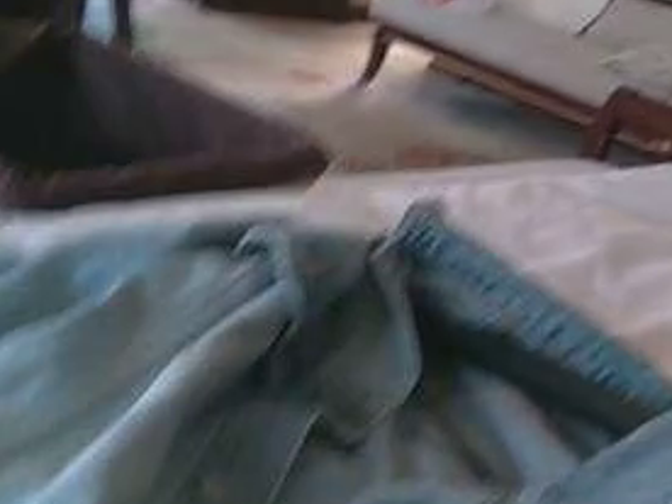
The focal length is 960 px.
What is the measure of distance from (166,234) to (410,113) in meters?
3.463

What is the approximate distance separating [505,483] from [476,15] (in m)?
3.705

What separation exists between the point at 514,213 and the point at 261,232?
0.439 meters

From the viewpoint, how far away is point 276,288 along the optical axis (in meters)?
0.528

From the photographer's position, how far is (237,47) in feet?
14.446

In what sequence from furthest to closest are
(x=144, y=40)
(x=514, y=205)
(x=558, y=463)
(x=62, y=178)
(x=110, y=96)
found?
1. (x=144, y=40)
2. (x=110, y=96)
3. (x=514, y=205)
4. (x=62, y=178)
5. (x=558, y=463)

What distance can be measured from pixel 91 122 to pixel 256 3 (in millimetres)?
4212

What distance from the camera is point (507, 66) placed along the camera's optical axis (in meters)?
3.691

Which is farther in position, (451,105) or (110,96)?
(451,105)

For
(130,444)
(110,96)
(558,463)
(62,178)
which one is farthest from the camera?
(110,96)

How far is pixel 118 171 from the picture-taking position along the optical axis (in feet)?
2.548

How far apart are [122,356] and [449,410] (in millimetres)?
204

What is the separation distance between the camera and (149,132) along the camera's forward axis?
42.67 inches

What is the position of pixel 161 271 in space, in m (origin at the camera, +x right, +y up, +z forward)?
(-0.095, -0.012, 0.551)

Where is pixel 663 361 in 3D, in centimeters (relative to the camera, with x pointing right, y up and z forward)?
(25.5, -8.4, 71.5)

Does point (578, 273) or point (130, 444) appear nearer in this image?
point (130, 444)

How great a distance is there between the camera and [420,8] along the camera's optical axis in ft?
13.358

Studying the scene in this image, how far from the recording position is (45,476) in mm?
439

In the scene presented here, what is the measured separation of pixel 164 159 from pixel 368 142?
2400 millimetres

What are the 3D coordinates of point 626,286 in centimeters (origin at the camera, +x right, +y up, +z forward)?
(26.1, -3.0, 83.2)

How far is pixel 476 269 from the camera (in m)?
0.635

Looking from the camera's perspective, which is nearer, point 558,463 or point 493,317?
point 558,463

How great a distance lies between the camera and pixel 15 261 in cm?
57.3
